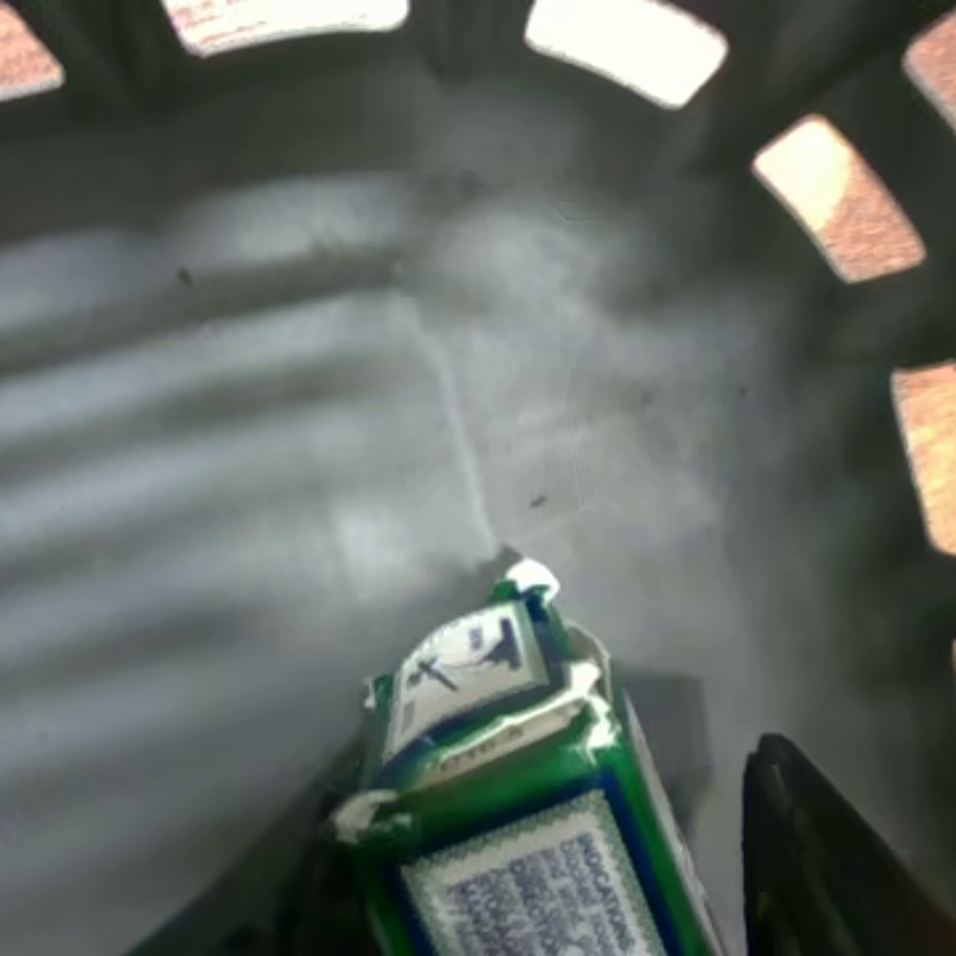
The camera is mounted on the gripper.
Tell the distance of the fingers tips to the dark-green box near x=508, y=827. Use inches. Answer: 0.8
